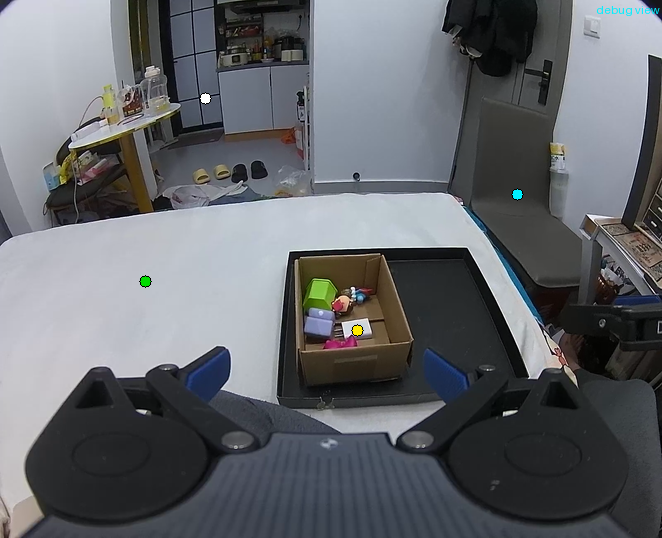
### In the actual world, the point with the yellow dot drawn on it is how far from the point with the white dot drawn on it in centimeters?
Approx. 337.2 centimetres

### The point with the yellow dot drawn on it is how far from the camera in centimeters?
Approx. 50.9 centimetres

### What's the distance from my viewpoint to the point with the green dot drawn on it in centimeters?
Approx. 63.5 centimetres

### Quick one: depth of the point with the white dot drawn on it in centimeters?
Approx. 280.3 centimetres

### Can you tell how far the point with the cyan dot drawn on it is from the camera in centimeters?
Approx. 98.1 centimetres

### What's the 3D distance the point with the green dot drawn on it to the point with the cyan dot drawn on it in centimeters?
Approx. 123.9 centimetres

